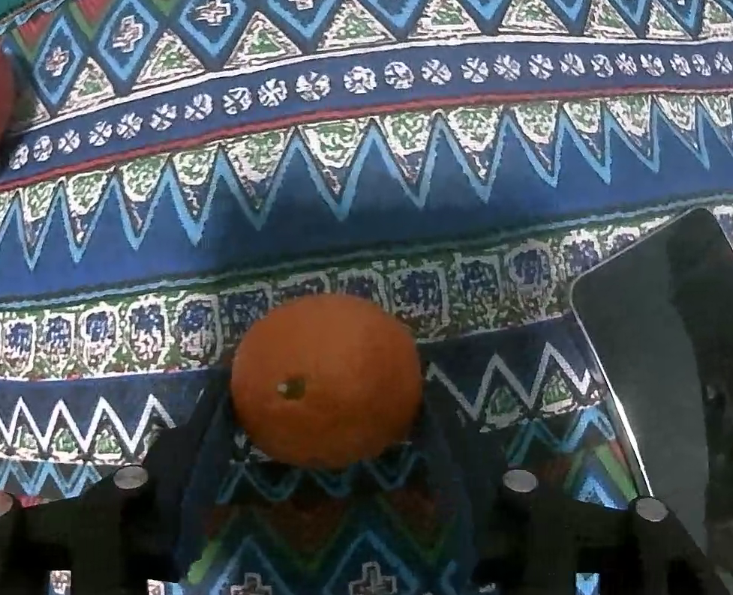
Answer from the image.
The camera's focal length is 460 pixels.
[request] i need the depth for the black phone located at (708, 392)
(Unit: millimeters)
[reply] Roughly 119 mm from the viewpoint.
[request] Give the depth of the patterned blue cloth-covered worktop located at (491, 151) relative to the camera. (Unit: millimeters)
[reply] It's about 149 mm away.
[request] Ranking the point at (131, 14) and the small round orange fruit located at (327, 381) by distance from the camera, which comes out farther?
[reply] Farther: the point at (131, 14)
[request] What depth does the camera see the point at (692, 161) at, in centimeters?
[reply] Around 14.3 cm.
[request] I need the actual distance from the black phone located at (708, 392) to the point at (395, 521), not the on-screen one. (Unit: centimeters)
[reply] roughly 10.9 cm
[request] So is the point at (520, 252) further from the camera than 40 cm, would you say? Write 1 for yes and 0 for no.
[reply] 0
